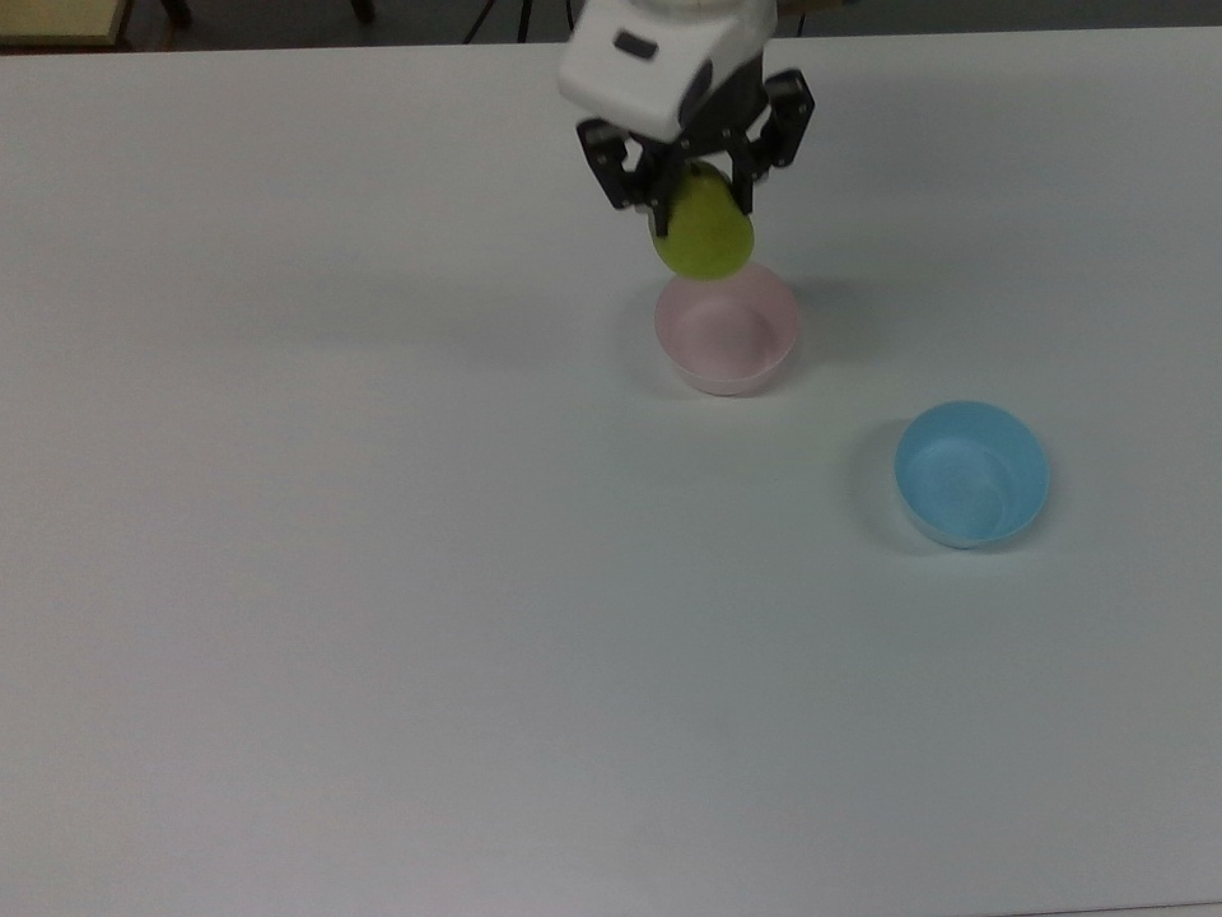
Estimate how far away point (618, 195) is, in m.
0.692
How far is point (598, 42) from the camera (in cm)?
54.4
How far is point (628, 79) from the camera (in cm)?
54.0
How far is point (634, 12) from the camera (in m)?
0.543
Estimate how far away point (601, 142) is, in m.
0.654
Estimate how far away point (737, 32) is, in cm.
55.2
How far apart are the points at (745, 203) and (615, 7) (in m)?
0.214
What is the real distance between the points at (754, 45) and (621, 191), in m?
0.149
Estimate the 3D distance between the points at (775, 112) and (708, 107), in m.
0.085
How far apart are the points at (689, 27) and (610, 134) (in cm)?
12.8
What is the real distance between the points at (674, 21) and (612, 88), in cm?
4.3
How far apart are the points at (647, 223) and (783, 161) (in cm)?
9.8
